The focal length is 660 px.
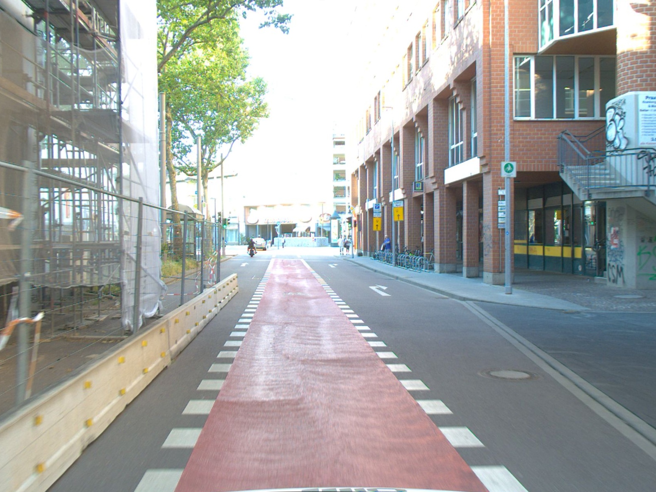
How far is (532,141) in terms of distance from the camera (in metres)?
22.2

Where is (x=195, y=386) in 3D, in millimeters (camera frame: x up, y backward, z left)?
(-1450, -7191, 1440)

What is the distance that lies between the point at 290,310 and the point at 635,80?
1178 cm

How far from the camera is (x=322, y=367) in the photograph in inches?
330

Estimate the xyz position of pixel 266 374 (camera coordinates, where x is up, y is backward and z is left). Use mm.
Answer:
(-1457, -7878, 729)

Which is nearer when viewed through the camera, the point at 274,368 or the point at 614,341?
the point at 274,368

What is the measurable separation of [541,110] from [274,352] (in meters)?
16.4

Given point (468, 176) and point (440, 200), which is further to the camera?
point (440, 200)

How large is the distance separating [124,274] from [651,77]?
1557cm

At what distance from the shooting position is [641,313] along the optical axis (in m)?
14.0

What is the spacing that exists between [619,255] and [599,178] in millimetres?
2212

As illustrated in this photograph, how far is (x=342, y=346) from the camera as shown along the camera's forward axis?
32.6 ft

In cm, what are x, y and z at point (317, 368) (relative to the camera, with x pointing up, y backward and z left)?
(-146, -828, 14)

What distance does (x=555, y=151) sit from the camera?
22338 millimetres

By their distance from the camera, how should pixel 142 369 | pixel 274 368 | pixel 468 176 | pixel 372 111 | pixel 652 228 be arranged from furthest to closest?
pixel 372 111, pixel 468 176, pixel 652 228, pixel 274 368, pixel 142 369

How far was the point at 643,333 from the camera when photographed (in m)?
11.3

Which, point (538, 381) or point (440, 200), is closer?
point (538, 381)

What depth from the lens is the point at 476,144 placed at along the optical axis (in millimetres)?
26069

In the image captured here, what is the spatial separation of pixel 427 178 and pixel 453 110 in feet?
14.8

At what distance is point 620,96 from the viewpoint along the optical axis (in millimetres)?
19003

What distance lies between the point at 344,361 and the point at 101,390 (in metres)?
4.05

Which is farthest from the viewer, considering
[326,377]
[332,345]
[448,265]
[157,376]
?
[448,265]

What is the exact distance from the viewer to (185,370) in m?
8.17
